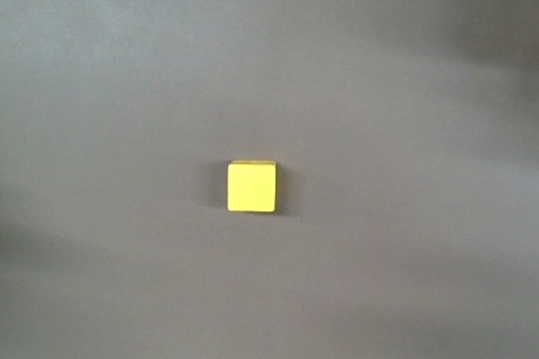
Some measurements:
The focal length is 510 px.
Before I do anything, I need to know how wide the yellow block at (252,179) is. Roughly 2 in
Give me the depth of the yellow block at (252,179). Roughly 21 in
